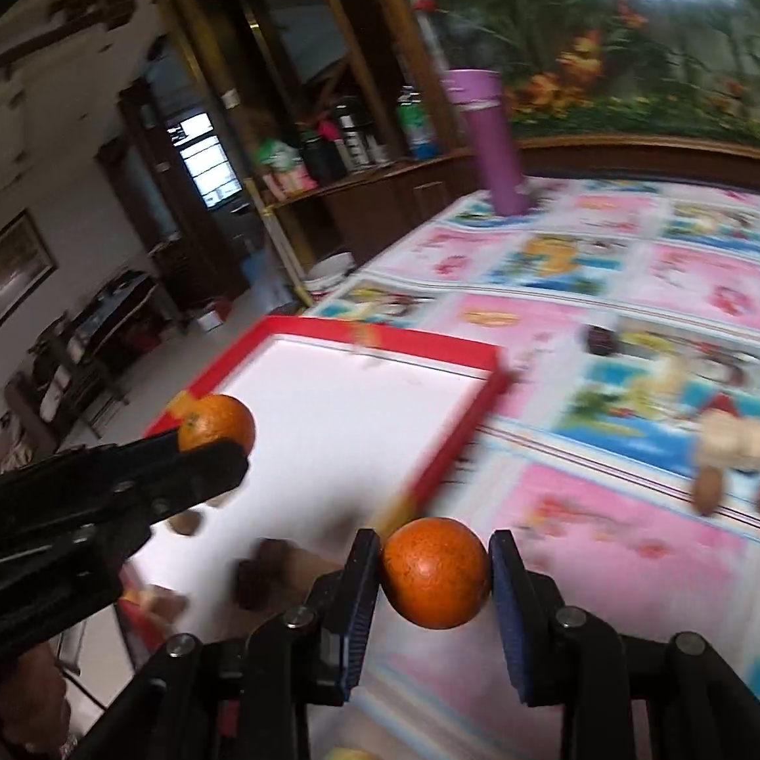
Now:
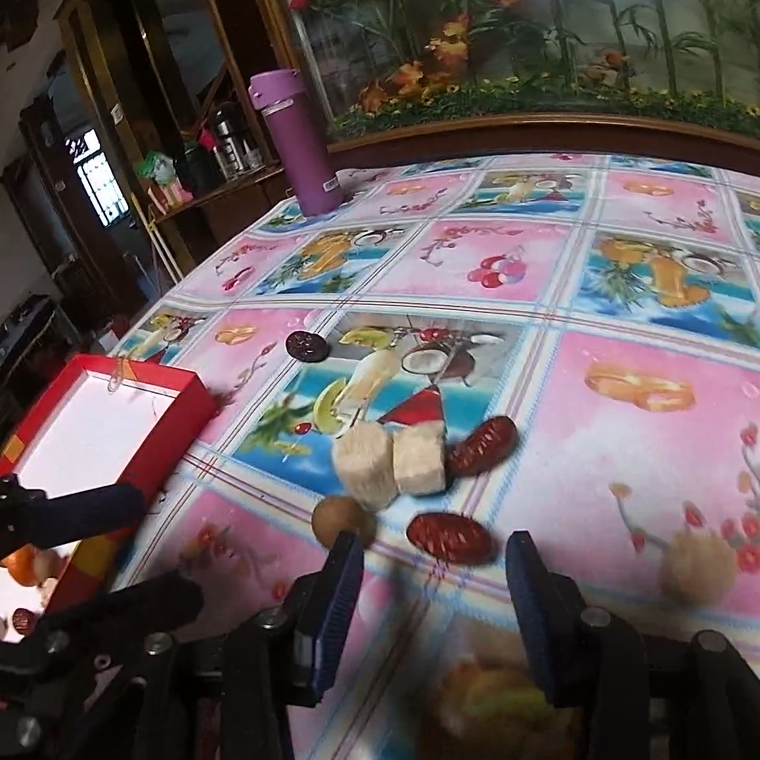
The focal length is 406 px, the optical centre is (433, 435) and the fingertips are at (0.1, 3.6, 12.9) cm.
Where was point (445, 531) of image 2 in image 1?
out of view
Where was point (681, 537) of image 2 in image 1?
out of view
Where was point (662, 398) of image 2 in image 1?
out of view
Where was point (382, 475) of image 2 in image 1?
[740, 453]
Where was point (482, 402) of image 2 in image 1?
out of view
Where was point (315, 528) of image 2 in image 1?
[698, 494]
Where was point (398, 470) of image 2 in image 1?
[752, 450]
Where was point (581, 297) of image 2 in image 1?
out of view
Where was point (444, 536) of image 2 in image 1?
out of view
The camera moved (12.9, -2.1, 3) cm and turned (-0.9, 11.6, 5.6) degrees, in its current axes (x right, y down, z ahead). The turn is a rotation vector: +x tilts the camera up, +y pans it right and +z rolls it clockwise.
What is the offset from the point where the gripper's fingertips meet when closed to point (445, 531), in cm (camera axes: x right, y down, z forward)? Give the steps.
In image 1: out of view, so can't triangulate
Depth ≈ 13.1 cm
Right of the camera = (x - centre x) * depth / focal length = (445 - 433) * 13.1 / 406 = 0.4 cm
Down from the camera = (y - centre y) * depth / focal length = (531 - 435) * 13.1 / 406 = 3.1 cm
Offset = (right, down, depth) - fingertips = (0.4, 3.1, 13.1) - (0.1, 3.6, 12.9) = (0.3, -0.5, 0.2) cm
Between the fingers? yes
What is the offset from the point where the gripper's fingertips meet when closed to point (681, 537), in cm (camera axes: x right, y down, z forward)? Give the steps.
In image 1: out of view, so can't triangulate
Depth ≈ 12.4 cm
Right of the camera ≈ 9.0 cm
Down from the camera ≈ 3.7 cm
Offset = (right, down, depth) - fingertips = (9.0, 3.7, 12.4) - (0.1, 3.6, 12.9) = (8.9, 0.1, -0.5) cm
Between the fingers? no
